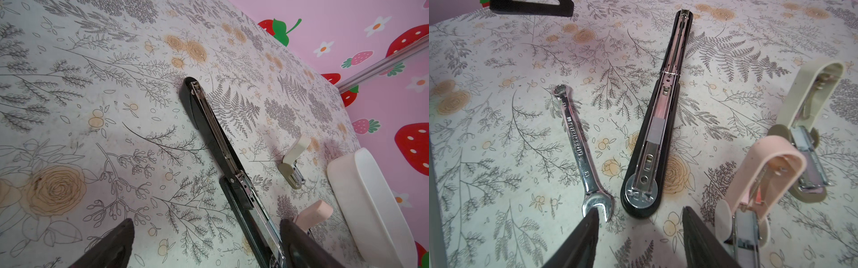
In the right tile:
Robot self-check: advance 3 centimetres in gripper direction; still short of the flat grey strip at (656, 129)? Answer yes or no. Yes.
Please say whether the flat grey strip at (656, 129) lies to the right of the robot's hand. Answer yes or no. Yes.
